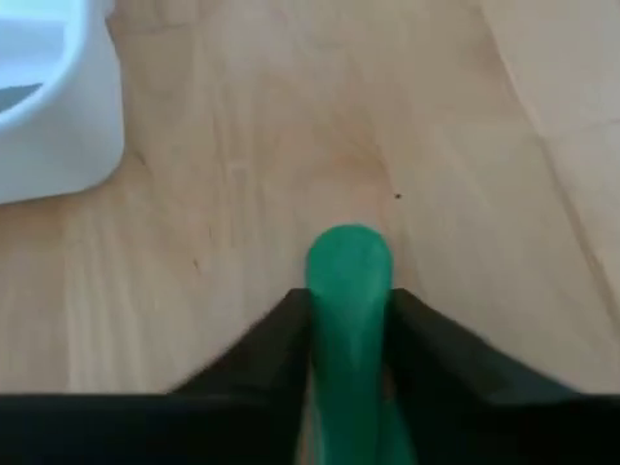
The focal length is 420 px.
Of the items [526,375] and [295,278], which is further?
[295,278]

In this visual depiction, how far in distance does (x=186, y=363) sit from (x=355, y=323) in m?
0.045

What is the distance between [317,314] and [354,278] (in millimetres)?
12

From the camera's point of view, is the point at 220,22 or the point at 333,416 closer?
the point at 333,416

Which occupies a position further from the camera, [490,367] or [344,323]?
[344,323]

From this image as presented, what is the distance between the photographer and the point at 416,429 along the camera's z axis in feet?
0.286

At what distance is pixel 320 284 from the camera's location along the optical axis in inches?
3.78

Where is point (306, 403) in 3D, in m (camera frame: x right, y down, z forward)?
(-0.001, 0.039, 0.095)

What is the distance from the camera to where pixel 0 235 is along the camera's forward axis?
0.377 ft

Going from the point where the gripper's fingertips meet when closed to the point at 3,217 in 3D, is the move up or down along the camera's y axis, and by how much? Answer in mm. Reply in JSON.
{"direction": "up", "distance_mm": 24}

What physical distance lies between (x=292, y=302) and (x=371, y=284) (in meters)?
0.018

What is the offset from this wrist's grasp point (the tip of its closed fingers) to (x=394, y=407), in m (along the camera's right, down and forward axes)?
(0.008, 0.019, -0.016)

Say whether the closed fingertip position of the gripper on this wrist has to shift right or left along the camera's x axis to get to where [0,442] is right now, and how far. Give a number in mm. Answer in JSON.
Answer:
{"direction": "left", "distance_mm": 37}

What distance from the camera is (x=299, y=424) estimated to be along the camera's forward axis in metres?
0.090

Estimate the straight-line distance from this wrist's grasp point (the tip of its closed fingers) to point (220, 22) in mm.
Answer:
98

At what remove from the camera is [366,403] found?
0.091 m

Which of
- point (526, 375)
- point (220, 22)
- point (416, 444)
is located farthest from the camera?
point (220, 22)

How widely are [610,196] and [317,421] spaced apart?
100 millimetres

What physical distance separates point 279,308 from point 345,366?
0.064 feet

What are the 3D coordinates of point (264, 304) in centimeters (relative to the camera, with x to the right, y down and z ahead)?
(-1.2, 1.9, 10.9)

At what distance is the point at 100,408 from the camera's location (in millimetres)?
34

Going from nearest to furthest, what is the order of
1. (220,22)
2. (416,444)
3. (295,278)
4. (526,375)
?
(526,375)
(416,444)
(295,278)
(220,22)

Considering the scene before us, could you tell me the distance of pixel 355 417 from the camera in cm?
9.1

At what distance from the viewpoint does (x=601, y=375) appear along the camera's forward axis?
4.04 inches

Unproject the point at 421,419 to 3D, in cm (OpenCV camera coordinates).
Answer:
(2.3, 3.8, 8.5)

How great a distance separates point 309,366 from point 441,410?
34 millimetres

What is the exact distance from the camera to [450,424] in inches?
2.82
